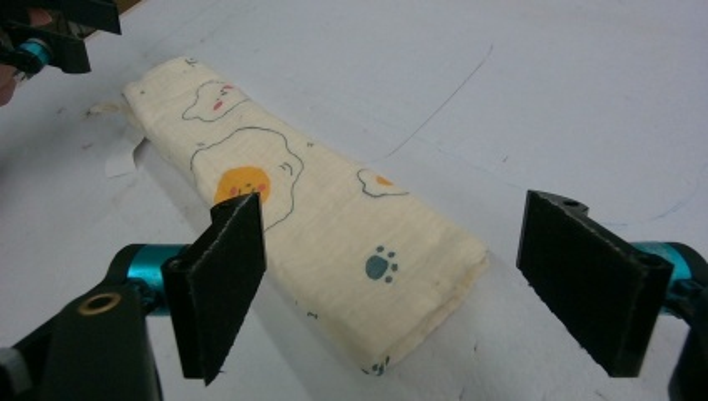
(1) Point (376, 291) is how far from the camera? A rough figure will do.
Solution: 14cm
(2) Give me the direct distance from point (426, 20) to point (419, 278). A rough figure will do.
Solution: 22cm
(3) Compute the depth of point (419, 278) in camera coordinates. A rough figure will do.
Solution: 14cm
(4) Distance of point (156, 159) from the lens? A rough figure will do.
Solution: 28cm
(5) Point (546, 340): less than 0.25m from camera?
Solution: yes
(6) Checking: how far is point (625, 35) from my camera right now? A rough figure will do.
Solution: 22cm
